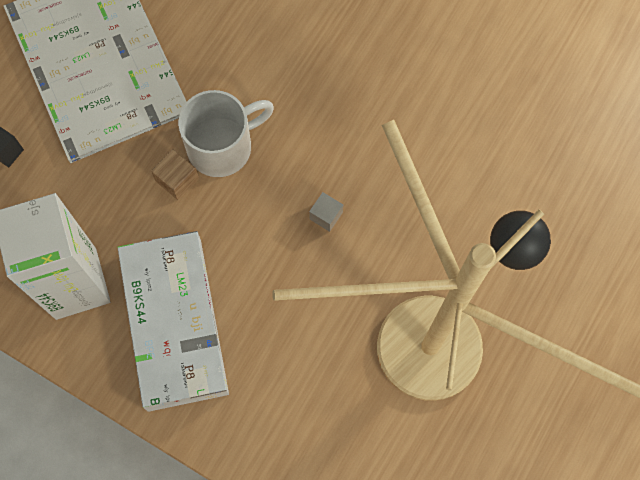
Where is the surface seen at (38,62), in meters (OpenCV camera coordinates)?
(-0.351, -0.222, 1.242)

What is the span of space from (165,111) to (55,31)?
0.593ft

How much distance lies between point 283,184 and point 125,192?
0.191m

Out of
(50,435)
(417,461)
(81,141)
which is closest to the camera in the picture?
(417,461)

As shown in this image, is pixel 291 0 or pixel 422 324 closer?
pixel 422 324

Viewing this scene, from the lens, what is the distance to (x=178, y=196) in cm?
119.0

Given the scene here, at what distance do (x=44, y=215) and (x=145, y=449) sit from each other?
40.78 inches

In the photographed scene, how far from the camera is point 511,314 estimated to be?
3.804ft

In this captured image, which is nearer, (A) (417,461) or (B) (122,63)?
(A) (417,461)

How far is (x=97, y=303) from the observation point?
1.146m

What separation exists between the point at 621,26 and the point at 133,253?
678 millimetres

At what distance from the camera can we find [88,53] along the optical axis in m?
1.246

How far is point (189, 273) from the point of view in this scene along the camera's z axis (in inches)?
44.55

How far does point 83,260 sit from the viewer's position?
104.3cm

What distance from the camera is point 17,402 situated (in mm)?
1952

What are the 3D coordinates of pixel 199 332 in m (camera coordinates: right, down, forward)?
(-0.135, 0.103, 1.112)

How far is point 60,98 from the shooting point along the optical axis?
1227mm
